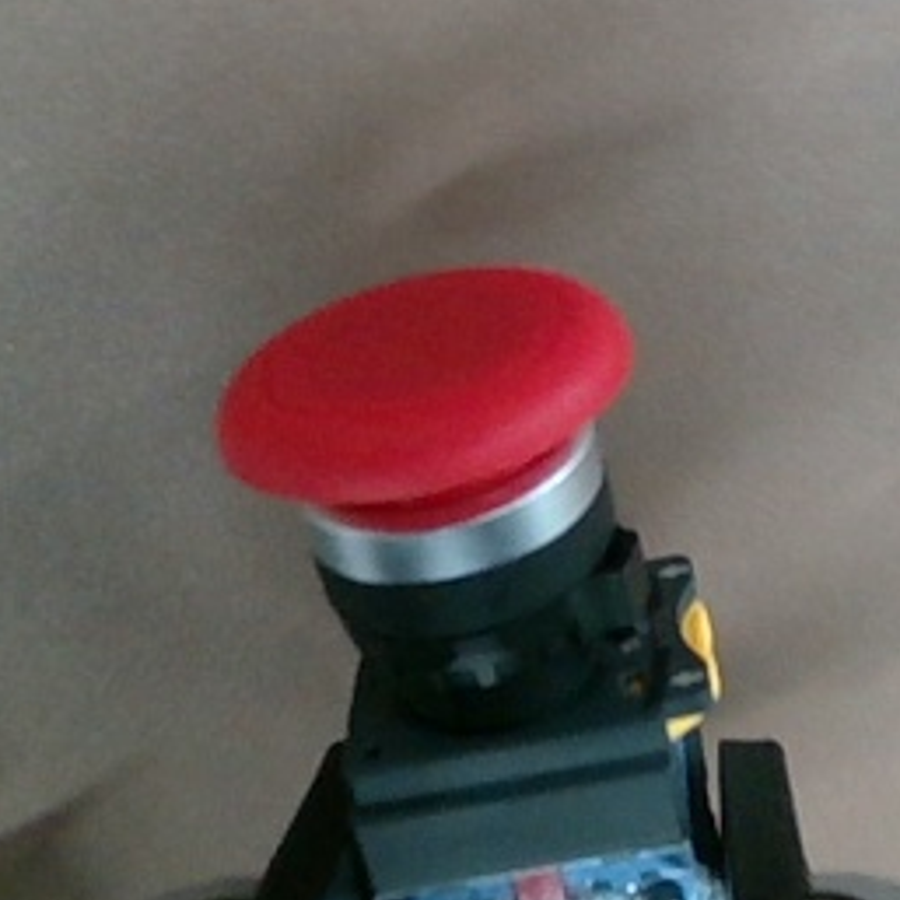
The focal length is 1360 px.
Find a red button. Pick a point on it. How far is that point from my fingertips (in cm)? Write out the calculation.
Where the fingertips would meet: pixel (552, 810), depth ≈ 16.4 cm
Red button: pixel (418, 400), depth ≈ 12.4 cm
Ahead = object depth - fingertip depth = 12.4 - 16.4 = -4.0 cm
Right of the fingertips ≈ -1.0 cm
Down from the fingertips ≈ -5.2 cm
Straight-line distance = √(ahead² + right² + down²) = √((-4.0)² + (-1.0)² + (-5.2)²) = 6.6 cm
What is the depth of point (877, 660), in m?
0.18
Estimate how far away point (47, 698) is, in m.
0.17
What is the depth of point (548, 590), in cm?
13.0
